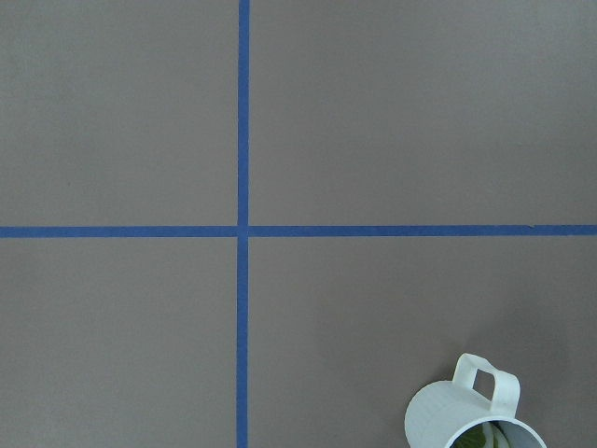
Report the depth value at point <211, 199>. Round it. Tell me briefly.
It's 40 cm away.
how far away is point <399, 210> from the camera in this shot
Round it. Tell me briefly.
40 cm or so.
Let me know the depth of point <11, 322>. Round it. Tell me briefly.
It's roughly 39 cm from the lens.
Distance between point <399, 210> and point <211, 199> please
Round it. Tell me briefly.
17 cm or so.
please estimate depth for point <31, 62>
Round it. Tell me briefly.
Around 40 cm.
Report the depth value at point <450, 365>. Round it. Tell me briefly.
Close to 39 cm.
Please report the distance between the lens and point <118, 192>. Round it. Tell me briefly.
It's about 40 cm away.
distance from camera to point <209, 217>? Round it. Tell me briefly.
40 cm, roughly.
